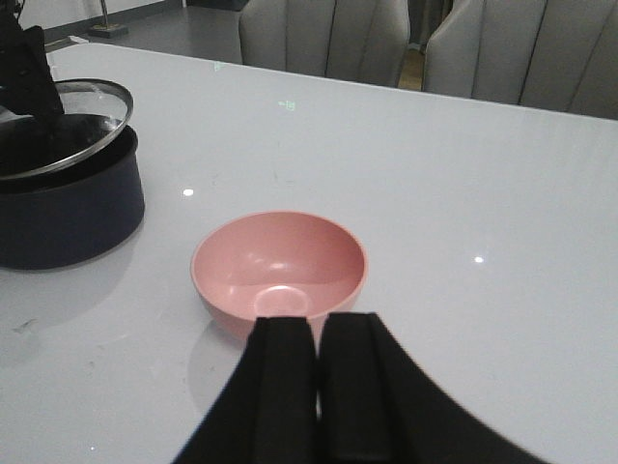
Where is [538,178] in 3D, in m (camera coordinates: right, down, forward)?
(0.289, -0.053, 0.597)

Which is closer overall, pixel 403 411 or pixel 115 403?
pixel 403 411

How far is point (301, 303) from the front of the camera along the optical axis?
1.297ft

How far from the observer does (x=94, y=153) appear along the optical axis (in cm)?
40.8

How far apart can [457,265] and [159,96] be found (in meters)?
0.587

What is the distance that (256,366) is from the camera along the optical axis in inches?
3.55

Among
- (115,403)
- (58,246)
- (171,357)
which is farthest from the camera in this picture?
(58,246)

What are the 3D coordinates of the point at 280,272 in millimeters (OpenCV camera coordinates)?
(-23, 45, 416)

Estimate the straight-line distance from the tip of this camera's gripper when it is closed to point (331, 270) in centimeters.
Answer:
27.8

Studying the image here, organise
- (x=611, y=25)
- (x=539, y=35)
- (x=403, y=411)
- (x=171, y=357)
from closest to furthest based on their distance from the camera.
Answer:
(x=403, y=411), (x=171, y=357), (x=611, y=25), (x=539, y=35)

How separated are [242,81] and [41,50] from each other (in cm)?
51.9

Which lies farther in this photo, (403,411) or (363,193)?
(363,193)

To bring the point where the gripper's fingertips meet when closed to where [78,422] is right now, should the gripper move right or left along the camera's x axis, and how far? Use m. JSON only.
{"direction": "left", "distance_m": 0.152}

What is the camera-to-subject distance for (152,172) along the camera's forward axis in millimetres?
590

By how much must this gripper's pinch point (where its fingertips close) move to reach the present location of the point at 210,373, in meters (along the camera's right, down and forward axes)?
(-0.073, 0.079, 0.232)

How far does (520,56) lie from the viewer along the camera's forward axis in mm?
1143

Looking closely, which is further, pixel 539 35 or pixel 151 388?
pixel 539 35

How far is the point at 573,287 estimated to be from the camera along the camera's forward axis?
0.433 meters

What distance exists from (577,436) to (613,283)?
18.3cm

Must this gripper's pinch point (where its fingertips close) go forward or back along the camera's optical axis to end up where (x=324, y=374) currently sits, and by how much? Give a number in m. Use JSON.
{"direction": "back", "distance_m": 0.027}

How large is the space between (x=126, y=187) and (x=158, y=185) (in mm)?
109

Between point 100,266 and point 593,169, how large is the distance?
598 millimetres

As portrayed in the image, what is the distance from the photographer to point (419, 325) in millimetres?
391

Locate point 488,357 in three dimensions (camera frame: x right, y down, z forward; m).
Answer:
(0.139, 0.104, 0.367)

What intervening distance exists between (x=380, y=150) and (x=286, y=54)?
82.0cm

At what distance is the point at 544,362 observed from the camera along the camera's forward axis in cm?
36.4

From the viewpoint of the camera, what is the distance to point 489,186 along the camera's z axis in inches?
22.88
